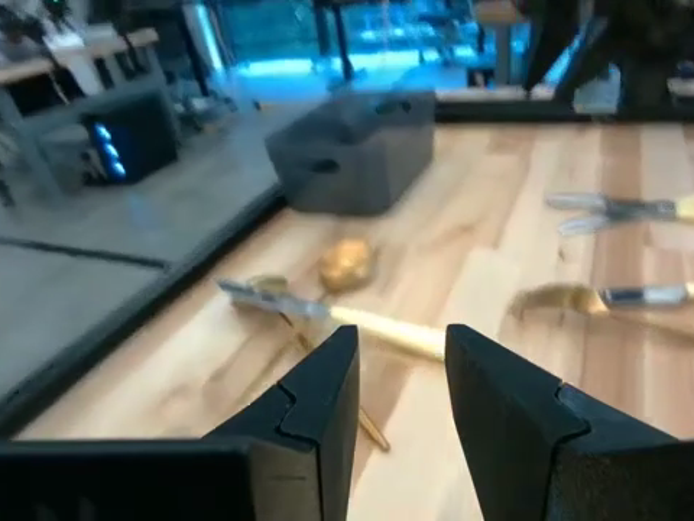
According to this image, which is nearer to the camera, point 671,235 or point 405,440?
point 405,440

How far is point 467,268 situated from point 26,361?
1.934 meters

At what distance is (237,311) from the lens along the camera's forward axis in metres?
0.388

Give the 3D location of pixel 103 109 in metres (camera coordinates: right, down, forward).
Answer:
(-1.531, -0.950, 2.973)

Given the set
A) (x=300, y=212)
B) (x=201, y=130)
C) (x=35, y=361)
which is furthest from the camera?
(x=201, y=130)

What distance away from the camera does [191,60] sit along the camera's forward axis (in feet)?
13.161

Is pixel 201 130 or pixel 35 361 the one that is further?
pixel 201 130

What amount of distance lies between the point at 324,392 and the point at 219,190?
2943 millimetres

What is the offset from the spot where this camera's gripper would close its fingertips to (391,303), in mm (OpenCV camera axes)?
(22, 13, 256)

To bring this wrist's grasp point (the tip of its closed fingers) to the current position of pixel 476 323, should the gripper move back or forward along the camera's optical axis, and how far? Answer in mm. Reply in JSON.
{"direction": "forward", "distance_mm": 220}

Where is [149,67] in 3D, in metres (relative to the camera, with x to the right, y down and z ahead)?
(-1.462, -1.432, 3.503)

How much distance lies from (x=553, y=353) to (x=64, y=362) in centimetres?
34.1

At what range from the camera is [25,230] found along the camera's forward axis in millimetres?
2845

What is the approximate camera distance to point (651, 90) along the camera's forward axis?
57.2 centimetres

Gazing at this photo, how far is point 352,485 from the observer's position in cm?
24.2

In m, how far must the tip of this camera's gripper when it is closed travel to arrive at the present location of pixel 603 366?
0.225

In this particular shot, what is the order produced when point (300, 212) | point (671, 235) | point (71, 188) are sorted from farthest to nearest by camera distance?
point (71, 188) > point (300, 212) > point (671, 235)

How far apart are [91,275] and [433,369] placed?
91.02 inches

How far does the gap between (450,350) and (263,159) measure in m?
3.224

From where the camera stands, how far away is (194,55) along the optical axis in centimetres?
401.7

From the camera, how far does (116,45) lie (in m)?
3.186

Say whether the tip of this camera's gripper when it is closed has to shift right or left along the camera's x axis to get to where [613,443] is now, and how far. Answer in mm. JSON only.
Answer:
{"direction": "right", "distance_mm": 20}

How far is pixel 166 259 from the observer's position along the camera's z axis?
7.363 feet

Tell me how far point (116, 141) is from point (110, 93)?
410 millimetres

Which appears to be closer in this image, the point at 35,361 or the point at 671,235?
the point at 671,235

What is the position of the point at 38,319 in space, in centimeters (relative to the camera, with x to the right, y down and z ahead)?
(-130.7, 24.9, 199.8)

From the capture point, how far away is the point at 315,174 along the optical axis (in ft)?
1.628
